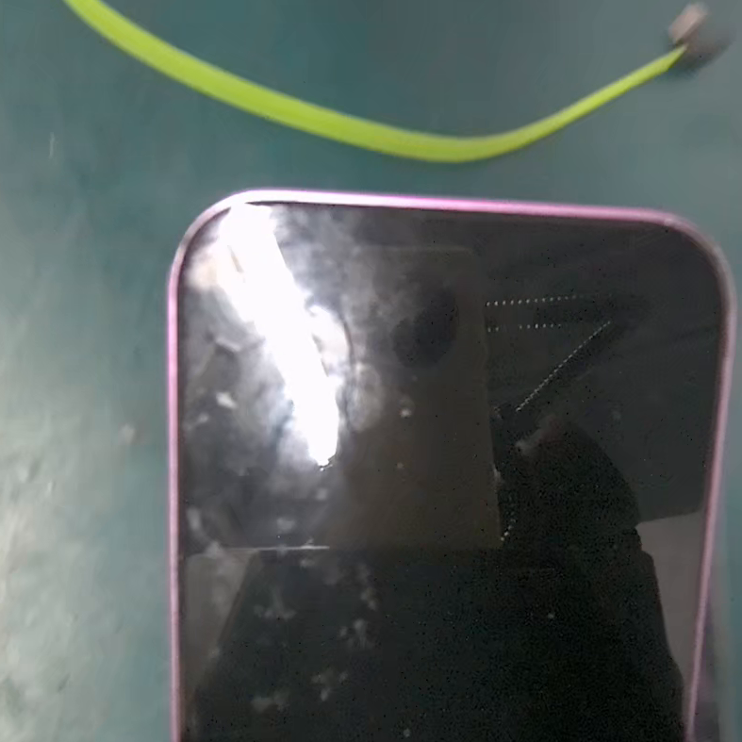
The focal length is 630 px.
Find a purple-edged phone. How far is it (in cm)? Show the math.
Position in the image: (450, 376)
Edge pixels: (173, 597), (703, 597)
Size in pixels = 703 - 173 = 530 px
Real size ~ 6.8 cm
Distance = focal length * real size / size in pixels = 630 * 6.8 / 530 = 8.1 cm
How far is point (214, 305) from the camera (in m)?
0.076
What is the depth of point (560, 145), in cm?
25.2
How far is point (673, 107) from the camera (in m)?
0.275
